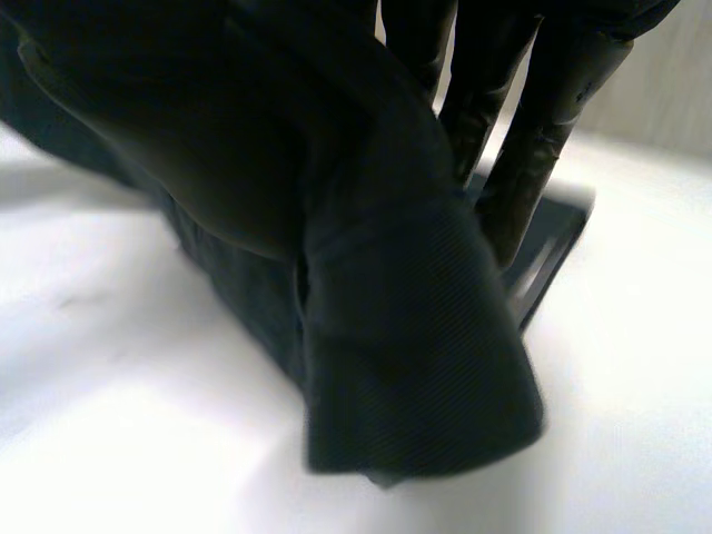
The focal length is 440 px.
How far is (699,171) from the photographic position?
506 mm

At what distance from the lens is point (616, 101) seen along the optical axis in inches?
24.06

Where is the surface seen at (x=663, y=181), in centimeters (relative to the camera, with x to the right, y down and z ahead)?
(33.7, -8.8, 47.0)

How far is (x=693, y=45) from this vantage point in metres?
0.538

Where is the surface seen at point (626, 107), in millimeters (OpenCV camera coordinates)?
(383, -218, 606)

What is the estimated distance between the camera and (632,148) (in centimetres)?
58.3

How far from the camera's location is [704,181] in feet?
1.570

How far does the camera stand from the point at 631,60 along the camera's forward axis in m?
0.583

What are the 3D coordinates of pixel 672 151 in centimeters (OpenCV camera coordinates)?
(43.5, -15.2, 59.0)

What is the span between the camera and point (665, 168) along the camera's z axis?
50.5cm

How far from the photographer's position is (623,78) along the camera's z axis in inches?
23.44

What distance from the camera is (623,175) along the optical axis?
47.6cm
